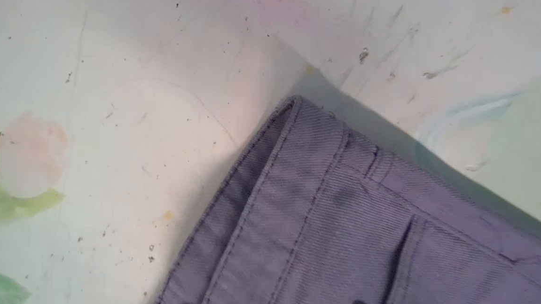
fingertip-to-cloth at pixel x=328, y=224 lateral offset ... 3.2 cm to the right
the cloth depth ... 18.5 cm
